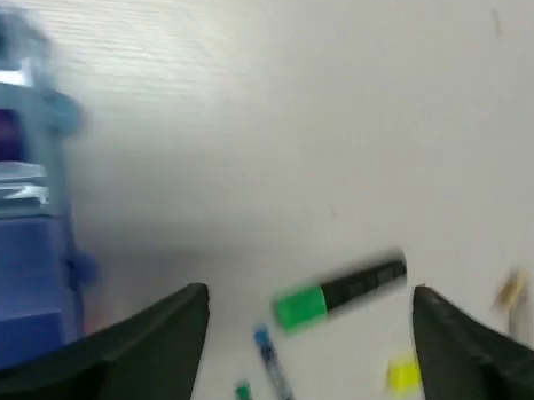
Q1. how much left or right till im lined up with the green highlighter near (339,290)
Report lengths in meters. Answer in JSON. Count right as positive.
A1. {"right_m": 0.015}

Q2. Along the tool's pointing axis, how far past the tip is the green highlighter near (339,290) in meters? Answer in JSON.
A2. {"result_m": 0.094}

